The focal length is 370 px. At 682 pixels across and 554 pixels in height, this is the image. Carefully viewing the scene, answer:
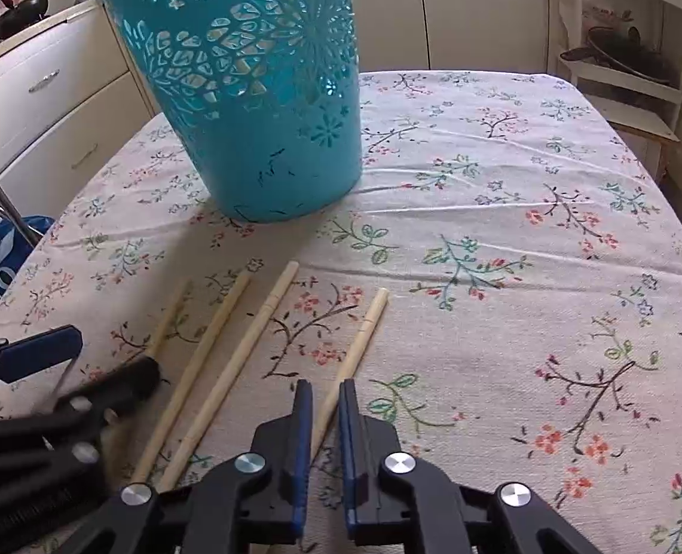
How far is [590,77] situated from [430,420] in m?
0.952

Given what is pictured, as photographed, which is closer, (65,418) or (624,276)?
(65,418)

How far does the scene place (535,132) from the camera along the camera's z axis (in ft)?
0.769

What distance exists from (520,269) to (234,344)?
0.438ft

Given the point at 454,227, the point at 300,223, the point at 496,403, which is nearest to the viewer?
the point at 496,403

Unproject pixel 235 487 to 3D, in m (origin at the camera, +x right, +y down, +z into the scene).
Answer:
(-0.022, 0.043, 0.064)

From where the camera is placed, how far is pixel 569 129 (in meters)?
0.233

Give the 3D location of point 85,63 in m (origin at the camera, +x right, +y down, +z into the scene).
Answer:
(-0.919, -0.808, 0.933)

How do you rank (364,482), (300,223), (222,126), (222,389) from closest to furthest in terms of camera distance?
(364,482)
(222,389)
(222,126)
(300,223)

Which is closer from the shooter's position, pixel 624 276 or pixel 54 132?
pixel 624 276

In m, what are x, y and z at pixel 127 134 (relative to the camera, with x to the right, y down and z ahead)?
(-0.847, -0.592, 1.221)

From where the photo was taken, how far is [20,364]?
0.121m

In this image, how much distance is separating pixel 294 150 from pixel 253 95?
0.038 m

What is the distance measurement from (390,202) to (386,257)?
0.142 feet

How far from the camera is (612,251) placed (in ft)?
0.495

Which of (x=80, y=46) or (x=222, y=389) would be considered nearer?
(x=222, y=389)

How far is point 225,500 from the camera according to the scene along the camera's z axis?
2.37 inches

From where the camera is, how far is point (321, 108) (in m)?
0.169

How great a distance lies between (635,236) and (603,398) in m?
0.105

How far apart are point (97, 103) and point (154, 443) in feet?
4.679

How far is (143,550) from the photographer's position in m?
0.046

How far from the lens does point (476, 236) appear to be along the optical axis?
174 millimetres

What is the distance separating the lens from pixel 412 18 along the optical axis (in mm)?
881
